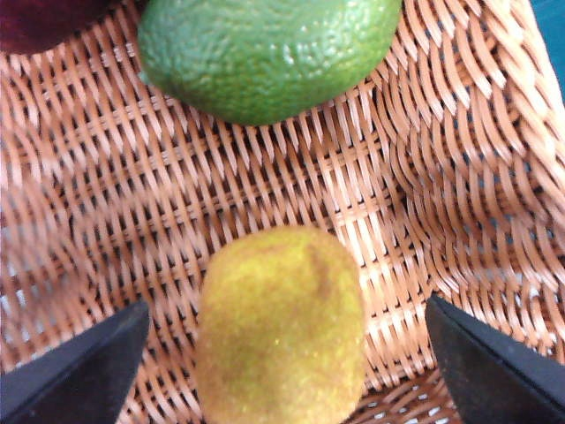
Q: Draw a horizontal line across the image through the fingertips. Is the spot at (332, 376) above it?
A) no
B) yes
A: A) no
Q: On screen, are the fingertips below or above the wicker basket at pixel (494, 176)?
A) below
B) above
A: A) below
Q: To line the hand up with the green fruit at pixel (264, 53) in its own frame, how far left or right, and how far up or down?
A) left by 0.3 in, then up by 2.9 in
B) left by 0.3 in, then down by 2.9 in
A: A) left by 0.3 in, then up by 2.9 in
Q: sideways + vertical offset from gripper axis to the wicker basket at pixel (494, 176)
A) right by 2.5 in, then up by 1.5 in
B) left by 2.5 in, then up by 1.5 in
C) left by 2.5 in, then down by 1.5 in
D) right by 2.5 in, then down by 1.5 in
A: A) right by 2.5 in, then up by 1.5 in
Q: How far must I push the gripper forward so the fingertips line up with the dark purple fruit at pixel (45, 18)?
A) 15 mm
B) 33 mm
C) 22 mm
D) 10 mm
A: B) 33 mm
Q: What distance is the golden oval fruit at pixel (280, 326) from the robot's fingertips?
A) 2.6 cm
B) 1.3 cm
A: B) 1.3 cm
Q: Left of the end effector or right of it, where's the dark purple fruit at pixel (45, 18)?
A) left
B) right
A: A) left
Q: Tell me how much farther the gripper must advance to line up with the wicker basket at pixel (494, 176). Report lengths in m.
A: 0.015 m.
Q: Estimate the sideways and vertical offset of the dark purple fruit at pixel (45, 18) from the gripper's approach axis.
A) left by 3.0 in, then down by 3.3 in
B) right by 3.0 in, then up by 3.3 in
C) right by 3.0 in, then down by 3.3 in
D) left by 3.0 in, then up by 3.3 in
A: D) left by 3.0 in, then up by 3.3 in
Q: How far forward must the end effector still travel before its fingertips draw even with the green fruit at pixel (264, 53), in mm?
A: 16 mm.
